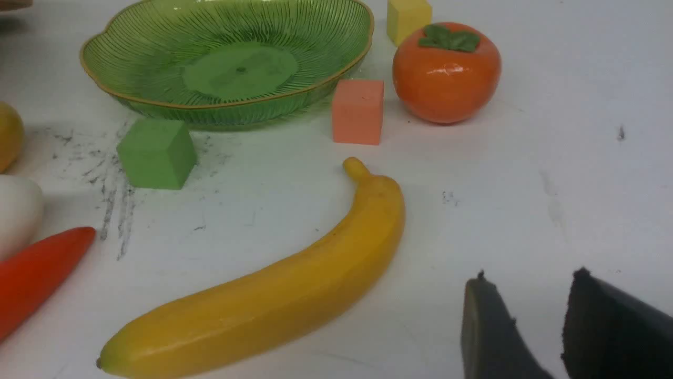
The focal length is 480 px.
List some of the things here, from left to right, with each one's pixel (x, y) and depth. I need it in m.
1. white egg: [22, 201]; 0.285 m
2. red chili pepper: [29, 278]; 0.249 m
3. green cube: [154, 153]; 0.309 m
4. green plate: [210, 65]; 0.454 m
5. yellow banana: [284, 301]; 0.222 m
6. salmon pink cube: [357, 105]; 0.334 m
7. orange persimmon: [443, 72]; 0.327 m

